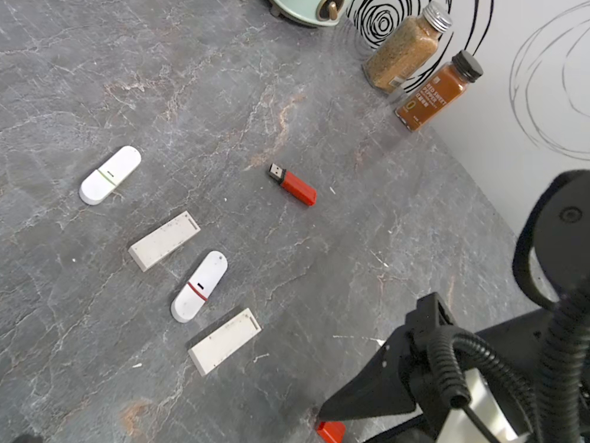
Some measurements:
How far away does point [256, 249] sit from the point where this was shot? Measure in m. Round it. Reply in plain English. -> Looks like 0.33 metres.
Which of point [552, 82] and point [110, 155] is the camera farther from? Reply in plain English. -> It's point [552, 82].
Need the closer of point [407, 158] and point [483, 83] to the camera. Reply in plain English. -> Going with point [407, 158].
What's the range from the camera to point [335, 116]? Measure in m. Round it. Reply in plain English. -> Somewhere near 0.52 metres.
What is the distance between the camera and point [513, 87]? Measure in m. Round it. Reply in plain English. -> The depth is 0.69 metres.
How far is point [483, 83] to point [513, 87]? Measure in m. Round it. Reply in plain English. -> Straight line: 0.04 metres.
